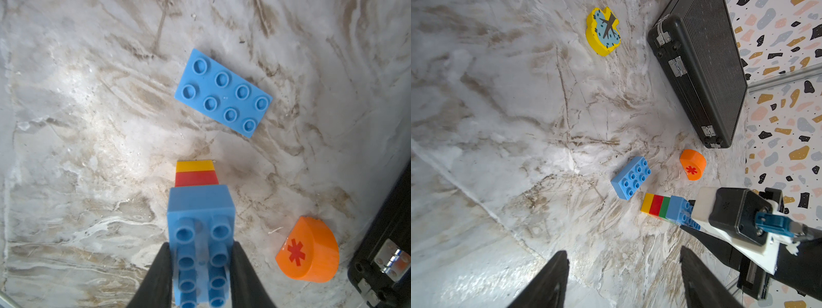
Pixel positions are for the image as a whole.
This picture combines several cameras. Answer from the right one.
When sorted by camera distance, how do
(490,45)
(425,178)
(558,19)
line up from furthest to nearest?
(558,19)
(490,45)
(425,178)

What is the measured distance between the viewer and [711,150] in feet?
1.566

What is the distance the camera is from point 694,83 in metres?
0.319

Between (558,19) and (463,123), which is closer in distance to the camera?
(463,123)

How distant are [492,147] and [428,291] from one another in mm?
118

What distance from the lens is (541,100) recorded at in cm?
20.0

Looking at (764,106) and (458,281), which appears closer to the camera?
(458,281)

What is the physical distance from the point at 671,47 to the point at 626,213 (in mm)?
265

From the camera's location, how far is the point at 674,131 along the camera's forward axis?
1.186ft

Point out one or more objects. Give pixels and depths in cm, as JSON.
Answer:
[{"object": "red asterisk", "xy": [692, 170], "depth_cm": 37.0}, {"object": "black case", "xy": [699, 70], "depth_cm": 30.2}, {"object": "loose blue brick", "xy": [631, 177], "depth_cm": 25.0}]

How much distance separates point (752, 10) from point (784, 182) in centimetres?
57.3

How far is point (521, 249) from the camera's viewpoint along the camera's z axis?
0.601 ft

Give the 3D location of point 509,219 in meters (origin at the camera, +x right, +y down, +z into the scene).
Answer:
(-0.106, 0.062, 0.177)

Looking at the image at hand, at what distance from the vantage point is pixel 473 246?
16.0 centimetres

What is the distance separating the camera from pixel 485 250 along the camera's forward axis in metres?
0.165

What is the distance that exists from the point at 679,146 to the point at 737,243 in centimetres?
25.8

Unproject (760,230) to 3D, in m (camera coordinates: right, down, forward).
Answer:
(0.102, 0.051, 0.115)

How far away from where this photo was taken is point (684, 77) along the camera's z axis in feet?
1.050
